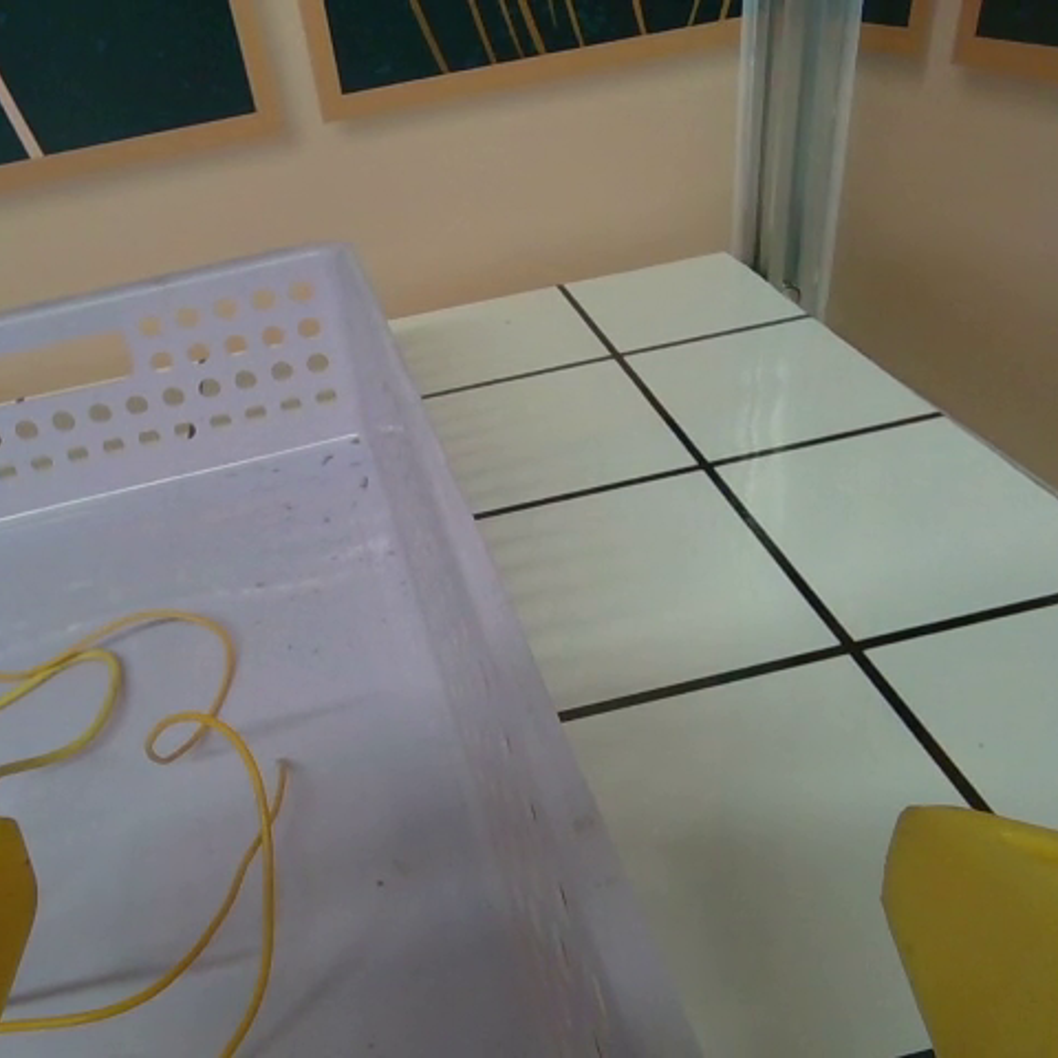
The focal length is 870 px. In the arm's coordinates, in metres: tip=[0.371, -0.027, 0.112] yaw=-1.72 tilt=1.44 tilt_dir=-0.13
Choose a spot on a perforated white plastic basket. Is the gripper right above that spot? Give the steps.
Perforated white plastic basket: at (254, 483)
Spot straight below the gripper: below the picture
Offset right in the picture ≈ -0.092 m
Offset up in the picture ≈ 0.246 m
Picture right, in the arm's axes = (cos(yaw), sin(yaw)) = (cos(-1.72), sin(-1.72)) = (-0.149, -0.989)
Picture up, in the arm's axes = (-sin(yaw), cos(yaw)) = (0.989, -0.149)
Move = offset right × picture right + offset up × picture up = -0.092 × (-0.149, -0.989) + 0.246 × (0.989, -0.149) = (0.257, 0.054) m
Target = tip + move = (0.371, -0.027) + (0.257, 0.054) = (0.628, 0.027) m
Length of the move = √(0.257² + 0.054²) = 0.263 m
Lined up (within 0.02 m)? 0.263 ≥ 0.02, so no
